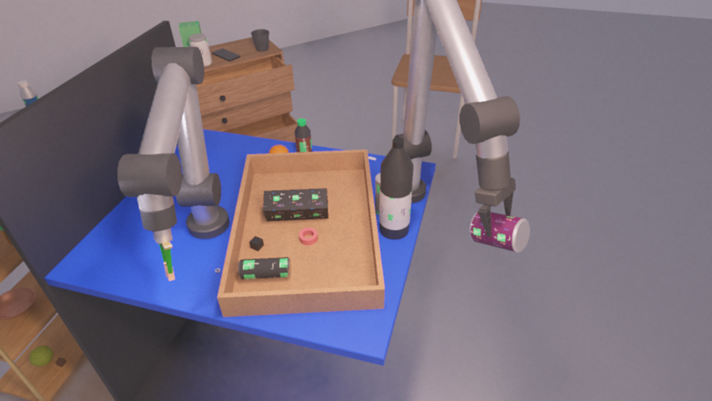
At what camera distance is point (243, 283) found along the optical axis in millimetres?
1289

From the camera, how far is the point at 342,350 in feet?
3.738

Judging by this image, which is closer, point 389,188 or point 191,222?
point 389,188

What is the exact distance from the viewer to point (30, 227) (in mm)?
1250

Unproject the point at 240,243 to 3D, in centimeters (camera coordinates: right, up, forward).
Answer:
(-32.9, -12.1, 139.0)

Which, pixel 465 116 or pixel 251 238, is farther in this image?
pixel 251 238

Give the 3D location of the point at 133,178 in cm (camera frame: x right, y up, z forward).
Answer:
(-46.0, 4.5, 100.8)

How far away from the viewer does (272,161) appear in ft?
5.352

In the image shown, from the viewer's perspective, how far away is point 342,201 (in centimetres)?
154.1

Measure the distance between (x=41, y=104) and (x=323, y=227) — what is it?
0.793 m

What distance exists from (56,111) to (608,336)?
6.854 ft

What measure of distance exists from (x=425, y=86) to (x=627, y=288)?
151.8 centimetres

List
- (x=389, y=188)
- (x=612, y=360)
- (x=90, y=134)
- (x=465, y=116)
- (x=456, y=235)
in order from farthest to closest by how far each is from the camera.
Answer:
(x=456, y=235) > (x=612, y=360) > (x=90, y=134) > (x=389, y=188) > (x=465, y=116)

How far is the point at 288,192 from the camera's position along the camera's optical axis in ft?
4.743

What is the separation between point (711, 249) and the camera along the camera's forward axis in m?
2.345

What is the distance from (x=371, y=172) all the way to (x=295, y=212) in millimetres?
352

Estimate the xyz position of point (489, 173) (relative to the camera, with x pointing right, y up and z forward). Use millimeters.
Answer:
(272, 54, 991)

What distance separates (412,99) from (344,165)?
419 millimetres

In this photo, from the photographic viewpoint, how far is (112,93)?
1.450m

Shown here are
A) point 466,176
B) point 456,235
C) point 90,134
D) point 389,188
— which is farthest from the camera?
point 466,176

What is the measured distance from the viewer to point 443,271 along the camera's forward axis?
2.262 meters

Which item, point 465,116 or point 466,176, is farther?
point 466,176

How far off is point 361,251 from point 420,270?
95.9 centimetres
